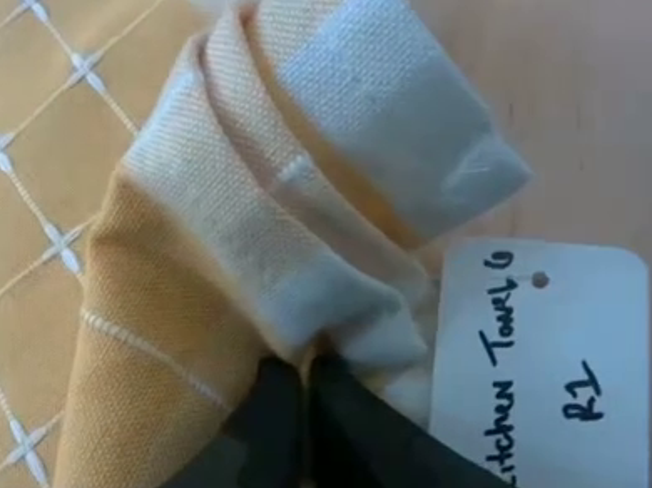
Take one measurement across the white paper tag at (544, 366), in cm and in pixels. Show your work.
True span ≈ 3.4 cm
Edges: (435, 366), (647, 366)
Span in the image = 647 − 435 = 212 px
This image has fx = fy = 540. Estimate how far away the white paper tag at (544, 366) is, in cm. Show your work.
Depth = focal length × true span / span in the image = 540 × 3.4 / 212 = 8.7 cm
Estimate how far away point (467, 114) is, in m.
0.08
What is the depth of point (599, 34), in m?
0.11
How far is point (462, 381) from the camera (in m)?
0.10
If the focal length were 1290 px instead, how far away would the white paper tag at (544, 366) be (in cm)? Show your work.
Depth = focal length × true span / span in the image = 1290 × 3.4 / 212 = 20.7 cm
